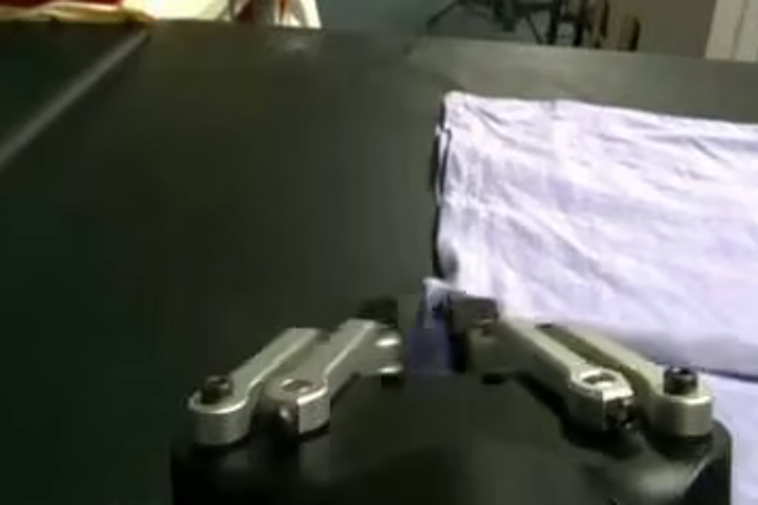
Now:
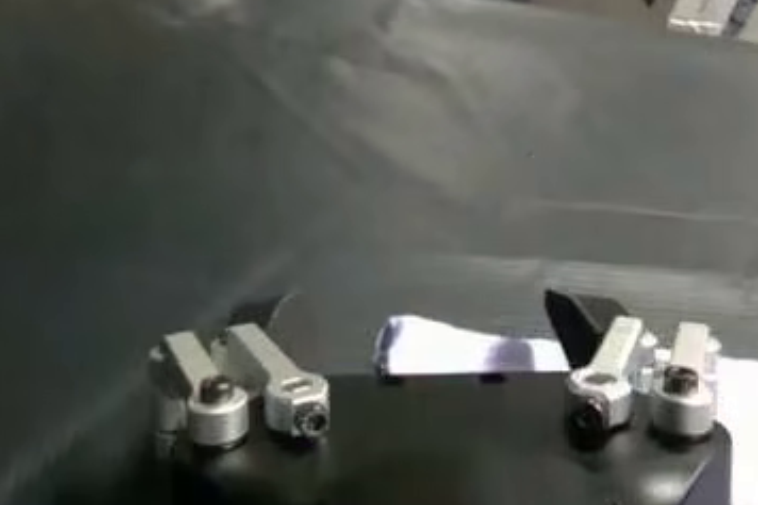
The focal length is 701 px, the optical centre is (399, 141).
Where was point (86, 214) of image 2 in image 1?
[227, 128]
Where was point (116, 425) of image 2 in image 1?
[250, 195]
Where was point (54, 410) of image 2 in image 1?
[218, 190]
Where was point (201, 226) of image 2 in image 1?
[292, 133]
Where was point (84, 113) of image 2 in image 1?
[222, 93]
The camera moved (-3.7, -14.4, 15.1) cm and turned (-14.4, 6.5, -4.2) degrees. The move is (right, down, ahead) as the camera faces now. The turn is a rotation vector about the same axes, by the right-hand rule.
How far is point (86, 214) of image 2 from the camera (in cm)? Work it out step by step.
Same point in image 1: (227, 128)
Lens distortion: small
Corrected for the turn = (227, 128) rotated by (14.4, -6.5, 4.2) degrees = (139, -74)
Parallax in y = -74 - 214 = -288 px
Pixels from centre = -74 - 141 = -215 px
Depth = (focal length × move down - pixels from centre × move ahead) / parallax = (701 × (-14.4) - (-215) × 15.1) / (-288) = (-10094.4 - (-3246.5)) / (-288) = -6847.9 / (-288) = 23.8 cm
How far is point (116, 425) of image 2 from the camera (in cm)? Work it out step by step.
Same point in image 1: (250, 195)
Lens distortion: small
Corrected for the turn = (250, 195) rotated by (14.4, -6.5, 4.2) degrees = (164, 2)
Parallax in y = 2 - 425 = -423 px
Pixels from centre = 2 - 141 = -139 px
Depth = (focal length × move down - pixels from centre × move ahead) / parallax = (701 × (-14.4) - (-139) × 15.1) / (-423) = (-10094.4 - (-2098.9)) / (-423) = -7995.5 / (-423) = 18.9 cm
